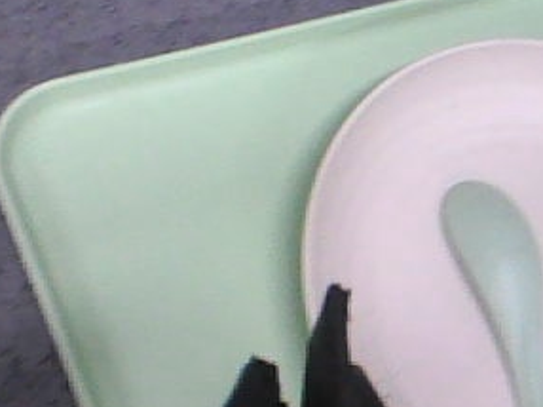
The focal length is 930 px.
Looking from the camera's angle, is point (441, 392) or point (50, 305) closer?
point (50, 305)

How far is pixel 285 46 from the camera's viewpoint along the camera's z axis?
1.285 ft

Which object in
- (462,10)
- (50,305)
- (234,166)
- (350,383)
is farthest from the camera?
(462,10)

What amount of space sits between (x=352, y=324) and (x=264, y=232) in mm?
49

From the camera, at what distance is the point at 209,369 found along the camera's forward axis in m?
0.33

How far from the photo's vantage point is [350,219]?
1.164ft

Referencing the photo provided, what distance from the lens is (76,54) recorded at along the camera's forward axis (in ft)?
1.23

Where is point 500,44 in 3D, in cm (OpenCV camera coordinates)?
(9.5, -6.6, 38.5)

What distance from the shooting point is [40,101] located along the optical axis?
35.0cm

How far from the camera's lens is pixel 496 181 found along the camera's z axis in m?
0.39

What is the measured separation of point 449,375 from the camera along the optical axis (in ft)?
1.15

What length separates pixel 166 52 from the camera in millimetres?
383

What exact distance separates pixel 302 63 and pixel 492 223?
0.340 feet

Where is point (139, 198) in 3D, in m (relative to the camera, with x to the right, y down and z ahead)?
(-0.050, -0.002, 0.353)

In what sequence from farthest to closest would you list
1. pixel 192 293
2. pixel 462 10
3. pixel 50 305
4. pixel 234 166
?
pixel 462 10
pixel 234 166
pixel 192 293
pixel 50 305

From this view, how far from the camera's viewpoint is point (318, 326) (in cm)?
12.9

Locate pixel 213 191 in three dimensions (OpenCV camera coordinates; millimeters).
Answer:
(-22, -5, 361)

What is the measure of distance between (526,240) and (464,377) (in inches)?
2.41

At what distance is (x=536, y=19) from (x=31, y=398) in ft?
0.92

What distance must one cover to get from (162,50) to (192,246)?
0.283 feet

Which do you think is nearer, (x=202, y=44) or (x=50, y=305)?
(x=50, y=305)

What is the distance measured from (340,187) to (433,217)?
1.90 inches

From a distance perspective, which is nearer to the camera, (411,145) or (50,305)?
(50,305)
